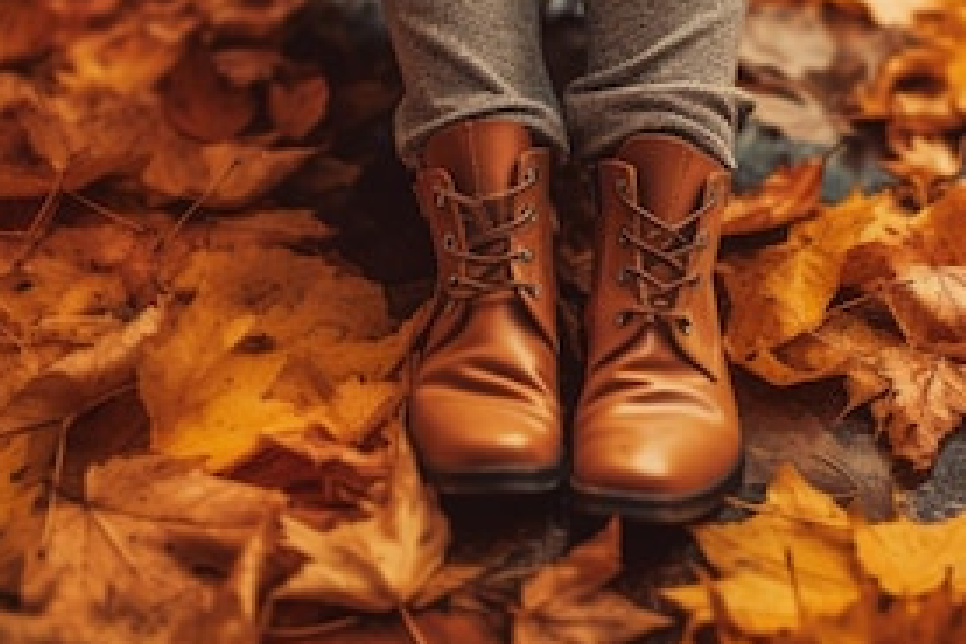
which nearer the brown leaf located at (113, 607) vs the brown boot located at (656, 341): brown leaf
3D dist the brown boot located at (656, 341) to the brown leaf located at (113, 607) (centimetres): 33.9
